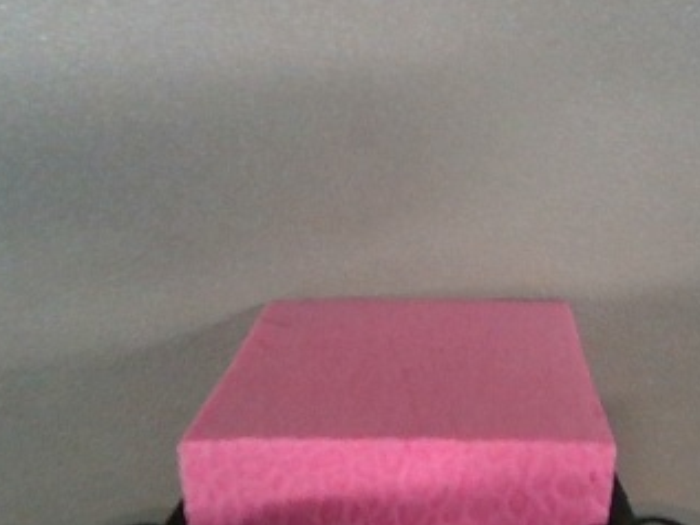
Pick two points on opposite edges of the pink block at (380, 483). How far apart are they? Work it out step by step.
True size ~ 5.6 cm
Opposite edges: (182, 483), (610, 483)
Size in pixels = 610 - 182 = 428 px
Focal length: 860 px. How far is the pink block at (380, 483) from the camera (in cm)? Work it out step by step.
Depth = focal length * true size / size in pixels = 860 * 5.6 / 428 = 11.3 cm
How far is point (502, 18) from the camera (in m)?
0.159
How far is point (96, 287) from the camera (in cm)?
16.8
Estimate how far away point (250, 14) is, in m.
0.157
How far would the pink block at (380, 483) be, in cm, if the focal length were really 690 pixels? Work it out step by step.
Depth = focal length * true size / size in pixels = 690 * 5.6 / 428 = 9.0 cm
